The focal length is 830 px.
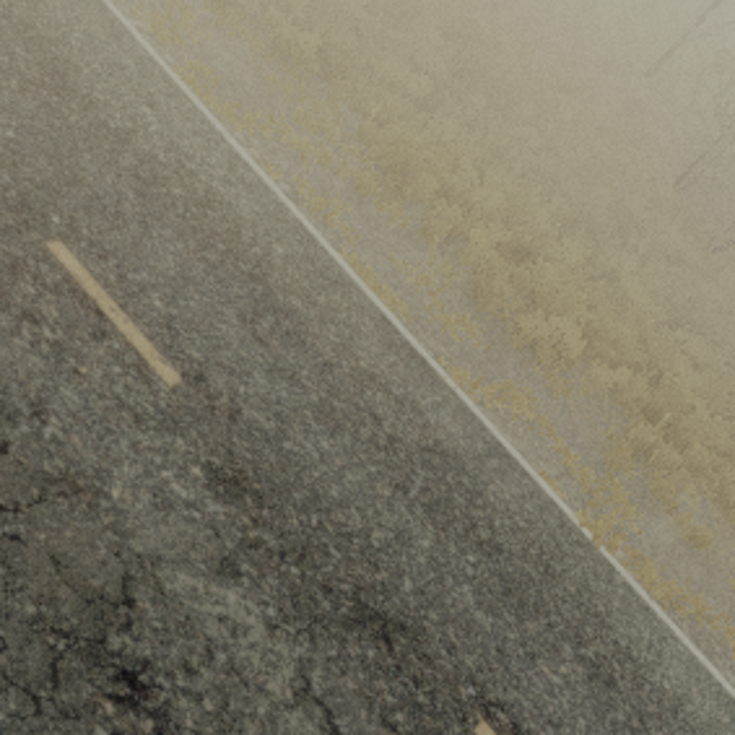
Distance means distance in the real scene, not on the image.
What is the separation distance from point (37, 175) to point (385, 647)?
18.4 ft

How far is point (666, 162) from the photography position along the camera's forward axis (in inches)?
875

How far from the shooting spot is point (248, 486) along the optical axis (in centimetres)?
726

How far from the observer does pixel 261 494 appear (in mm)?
7282

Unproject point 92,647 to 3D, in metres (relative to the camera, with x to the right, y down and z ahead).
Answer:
(-1.95, 1.99, 5.56)

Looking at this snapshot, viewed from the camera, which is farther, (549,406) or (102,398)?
(549,406)

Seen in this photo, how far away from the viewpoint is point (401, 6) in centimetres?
1754

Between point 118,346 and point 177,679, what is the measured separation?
3.10 m

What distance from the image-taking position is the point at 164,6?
41.1 ft

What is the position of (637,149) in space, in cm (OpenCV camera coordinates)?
(642, -500, 2121)

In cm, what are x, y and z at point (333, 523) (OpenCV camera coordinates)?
(-32, 148, 755)

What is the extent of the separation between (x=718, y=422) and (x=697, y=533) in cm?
327

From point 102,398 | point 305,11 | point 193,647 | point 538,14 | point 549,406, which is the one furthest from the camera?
point 538,14

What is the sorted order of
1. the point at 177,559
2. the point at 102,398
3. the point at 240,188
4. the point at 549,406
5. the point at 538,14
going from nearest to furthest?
1. the point at 177,559
2. the point at 102,398
3. the point at 240,188
4. the point at 549,406
5. the point at 538,14

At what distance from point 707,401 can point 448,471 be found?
6358mm

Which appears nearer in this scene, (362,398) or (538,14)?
(362,398)

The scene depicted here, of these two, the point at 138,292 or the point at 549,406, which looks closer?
the point at 138,292

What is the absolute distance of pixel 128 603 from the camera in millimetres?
5918

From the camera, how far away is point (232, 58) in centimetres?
1271

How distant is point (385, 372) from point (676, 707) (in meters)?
4.90

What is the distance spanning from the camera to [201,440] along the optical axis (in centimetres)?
731

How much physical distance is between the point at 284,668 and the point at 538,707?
2.73m

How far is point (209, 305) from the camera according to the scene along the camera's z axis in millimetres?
8547
